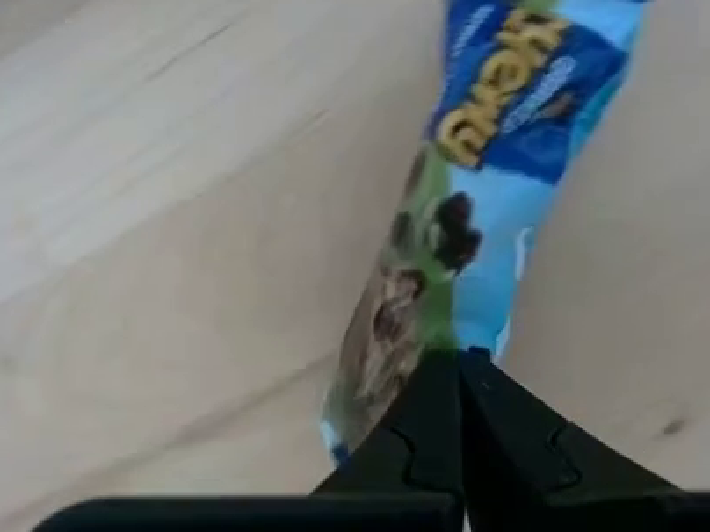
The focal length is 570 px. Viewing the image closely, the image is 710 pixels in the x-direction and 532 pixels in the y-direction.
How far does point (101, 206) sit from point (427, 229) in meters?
0.079

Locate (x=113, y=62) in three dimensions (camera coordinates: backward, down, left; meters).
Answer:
(-0.131, -0.046, 0.054)

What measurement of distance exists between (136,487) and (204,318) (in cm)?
4.8

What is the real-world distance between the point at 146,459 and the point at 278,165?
8.2 centimetres

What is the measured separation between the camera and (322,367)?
140mm

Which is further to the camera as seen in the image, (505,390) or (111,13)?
(111,13)

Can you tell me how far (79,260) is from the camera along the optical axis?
141mm

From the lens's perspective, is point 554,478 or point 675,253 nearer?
point 554,478

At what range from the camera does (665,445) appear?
0.128 meters

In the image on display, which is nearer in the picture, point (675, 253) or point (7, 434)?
point (675, 253)

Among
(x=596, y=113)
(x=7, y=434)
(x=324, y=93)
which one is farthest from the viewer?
(x=7, y=434)

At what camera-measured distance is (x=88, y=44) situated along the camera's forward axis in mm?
131

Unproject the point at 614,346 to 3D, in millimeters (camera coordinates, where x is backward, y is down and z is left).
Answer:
(-127, 19, -60)

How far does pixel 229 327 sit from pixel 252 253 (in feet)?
0.063

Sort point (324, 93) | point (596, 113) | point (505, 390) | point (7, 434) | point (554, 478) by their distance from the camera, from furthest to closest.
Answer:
point (7, 434) → point (324, 93) → point (596, 113) → point (505, 390) → point (554, 478)

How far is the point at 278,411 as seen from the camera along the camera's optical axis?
143 mm

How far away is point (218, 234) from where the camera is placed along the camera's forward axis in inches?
5.38

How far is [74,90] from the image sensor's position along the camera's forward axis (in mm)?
133

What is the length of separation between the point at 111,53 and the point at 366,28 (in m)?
0.057

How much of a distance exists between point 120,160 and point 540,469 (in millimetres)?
115

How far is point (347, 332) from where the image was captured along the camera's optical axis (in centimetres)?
12.9

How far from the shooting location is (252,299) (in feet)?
0.455

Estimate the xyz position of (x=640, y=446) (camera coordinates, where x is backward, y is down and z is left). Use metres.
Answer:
(-0.128, 0.043, -0.067)
